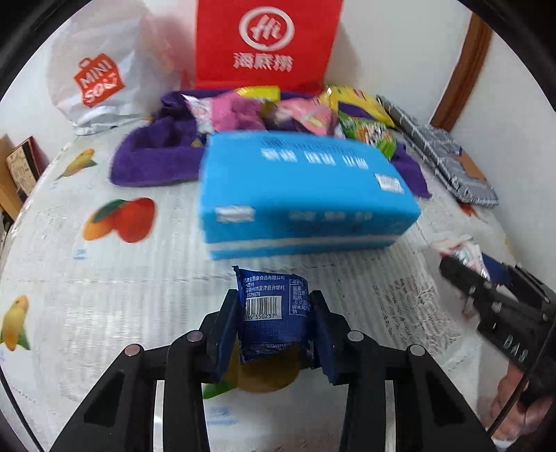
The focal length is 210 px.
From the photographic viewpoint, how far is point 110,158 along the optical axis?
0.204 meters

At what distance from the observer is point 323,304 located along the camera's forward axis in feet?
0.334

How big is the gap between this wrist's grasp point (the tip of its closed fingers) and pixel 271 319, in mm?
33

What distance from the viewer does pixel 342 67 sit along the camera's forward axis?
0.351m

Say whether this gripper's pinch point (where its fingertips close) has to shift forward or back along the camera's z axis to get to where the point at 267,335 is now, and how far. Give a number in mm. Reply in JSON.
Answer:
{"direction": "back", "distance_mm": 35}

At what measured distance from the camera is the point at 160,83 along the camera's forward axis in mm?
241

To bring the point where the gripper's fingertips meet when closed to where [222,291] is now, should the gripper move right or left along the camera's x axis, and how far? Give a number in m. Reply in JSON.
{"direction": "left", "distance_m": 0.034}

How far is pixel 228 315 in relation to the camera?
8.9 centimetres

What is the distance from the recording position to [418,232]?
0.196 m

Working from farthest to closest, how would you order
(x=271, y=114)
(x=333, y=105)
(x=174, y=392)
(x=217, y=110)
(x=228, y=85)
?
(x=228, y=85)
(x=333, y=105)
(x=271, y=114)
(x=217, y=110)
(x=174, y=392)

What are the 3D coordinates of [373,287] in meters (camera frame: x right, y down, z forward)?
(0.077, 0.036, 0.151)

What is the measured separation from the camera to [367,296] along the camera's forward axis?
14.6cm

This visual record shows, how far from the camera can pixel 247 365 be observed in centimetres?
10.6

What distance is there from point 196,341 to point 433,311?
184 mm

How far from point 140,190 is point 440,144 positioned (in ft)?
2.043

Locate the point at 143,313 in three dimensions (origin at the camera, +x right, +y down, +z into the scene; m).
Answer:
(-0.086, 0.048, 0.117)

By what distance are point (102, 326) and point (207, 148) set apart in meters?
0.146

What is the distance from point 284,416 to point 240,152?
0.526 feet

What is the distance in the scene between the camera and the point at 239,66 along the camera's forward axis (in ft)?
0.855

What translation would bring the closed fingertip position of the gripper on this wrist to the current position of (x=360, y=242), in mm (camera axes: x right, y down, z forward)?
(66, -34, 22)

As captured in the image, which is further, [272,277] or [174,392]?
[272,277]

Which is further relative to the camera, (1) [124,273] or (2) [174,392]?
(1) [124,273]

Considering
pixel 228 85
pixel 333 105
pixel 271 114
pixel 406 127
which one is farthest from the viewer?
pixel 406 127

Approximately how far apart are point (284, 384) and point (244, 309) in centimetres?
5.1

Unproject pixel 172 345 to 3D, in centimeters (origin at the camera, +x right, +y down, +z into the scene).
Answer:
(-3.9, 3.9, 6.8)

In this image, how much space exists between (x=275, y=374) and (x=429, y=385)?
3.28 inches
